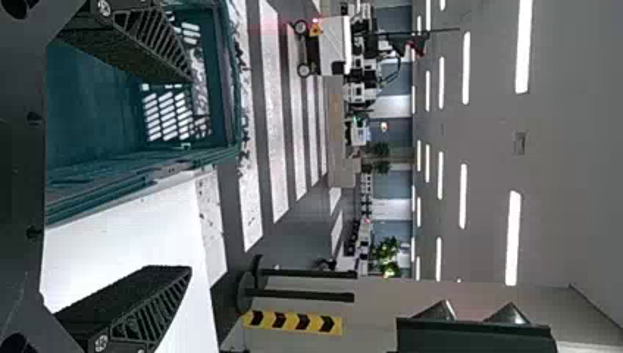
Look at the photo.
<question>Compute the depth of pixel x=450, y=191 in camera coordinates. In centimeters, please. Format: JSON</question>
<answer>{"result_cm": 723.9}</answer>
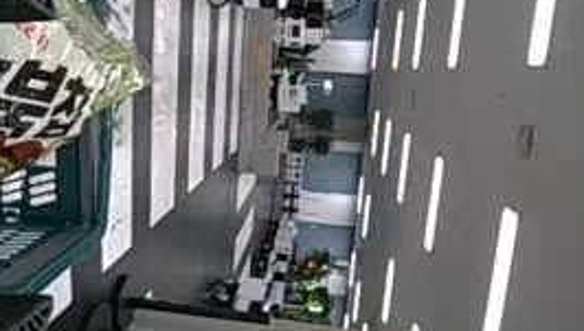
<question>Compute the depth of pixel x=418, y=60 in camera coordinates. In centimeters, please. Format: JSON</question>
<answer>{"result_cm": 822.7}</answer>
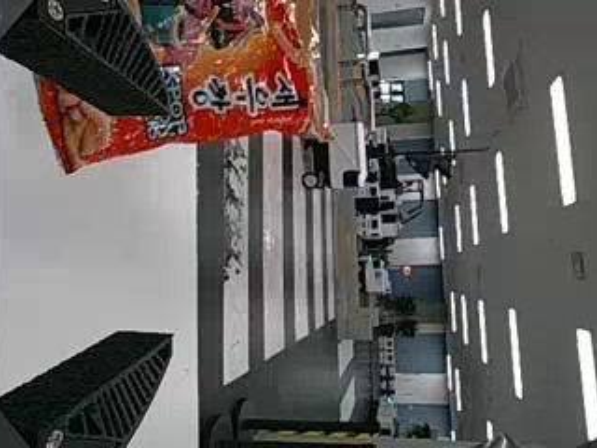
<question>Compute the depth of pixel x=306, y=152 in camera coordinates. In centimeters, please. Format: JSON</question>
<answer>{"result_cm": 490.6}</answer>
